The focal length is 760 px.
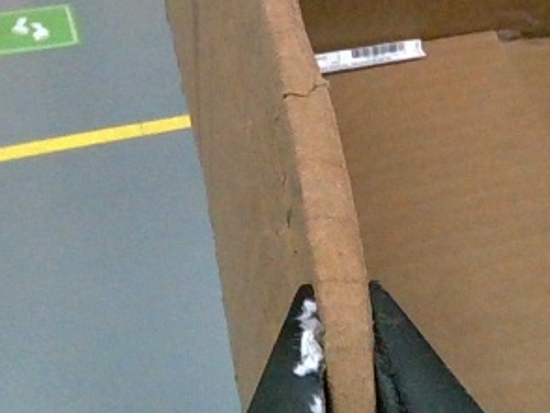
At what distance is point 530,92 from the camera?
0.357 metres

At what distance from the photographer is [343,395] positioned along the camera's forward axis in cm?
8.1

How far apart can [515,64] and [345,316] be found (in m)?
0.312

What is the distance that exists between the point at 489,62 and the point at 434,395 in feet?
1.025

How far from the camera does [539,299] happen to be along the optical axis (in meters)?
0.300

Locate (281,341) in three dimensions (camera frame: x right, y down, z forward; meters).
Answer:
(0.001, 0.015, 0.084)

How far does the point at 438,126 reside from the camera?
34.1cm

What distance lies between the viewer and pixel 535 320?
0.970ft

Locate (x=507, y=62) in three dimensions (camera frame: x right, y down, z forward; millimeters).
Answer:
(114, -71, 365)

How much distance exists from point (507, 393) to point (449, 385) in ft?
0.719

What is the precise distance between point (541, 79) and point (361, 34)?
9.0 centimetres

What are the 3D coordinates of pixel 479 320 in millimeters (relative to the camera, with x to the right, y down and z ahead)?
(78, 43, 294)

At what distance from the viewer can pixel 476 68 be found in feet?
1.181

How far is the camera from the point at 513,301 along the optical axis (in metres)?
0.299

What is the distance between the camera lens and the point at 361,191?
322 mm

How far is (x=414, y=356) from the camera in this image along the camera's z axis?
0.268 ft
